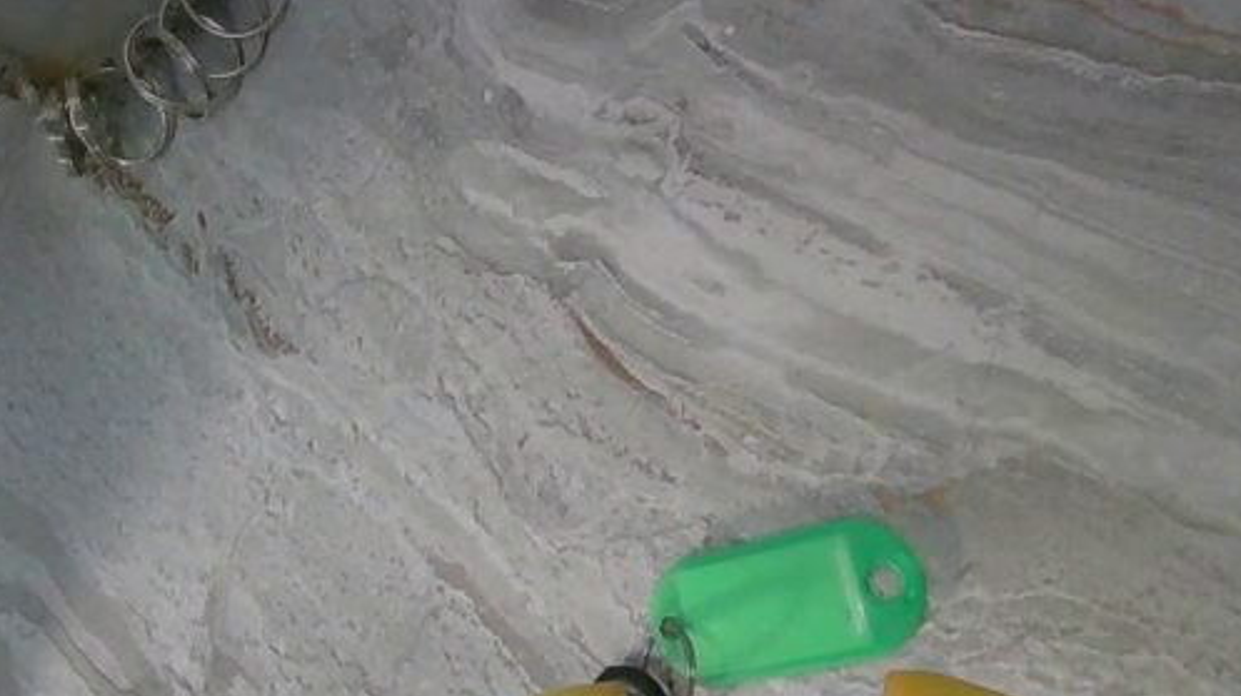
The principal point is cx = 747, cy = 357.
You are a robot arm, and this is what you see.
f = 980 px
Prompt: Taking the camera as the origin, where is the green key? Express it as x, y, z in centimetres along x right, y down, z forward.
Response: (0.7, 4.0, 15.8)

